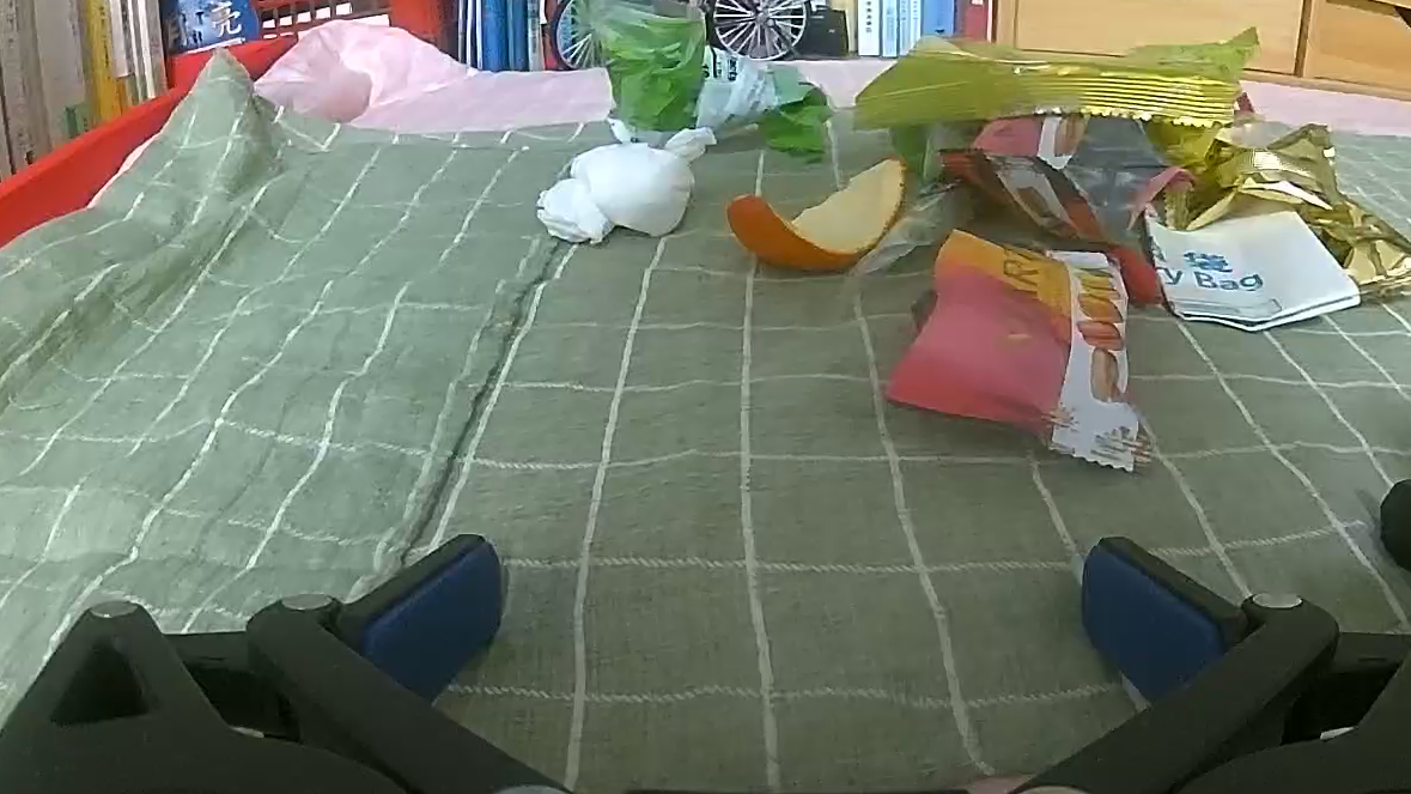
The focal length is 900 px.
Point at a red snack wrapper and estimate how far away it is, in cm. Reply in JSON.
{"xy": [1019, 343], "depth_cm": 19.0}
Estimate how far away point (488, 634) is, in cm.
13.4
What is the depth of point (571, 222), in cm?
27.7
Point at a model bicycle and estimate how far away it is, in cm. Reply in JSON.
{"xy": [753, 2], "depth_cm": 56.8}
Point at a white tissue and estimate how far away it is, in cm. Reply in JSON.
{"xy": [633, 186], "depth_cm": 27.1}
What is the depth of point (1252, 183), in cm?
27.8
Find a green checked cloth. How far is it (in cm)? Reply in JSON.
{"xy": [773, 575], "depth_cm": 15.6}
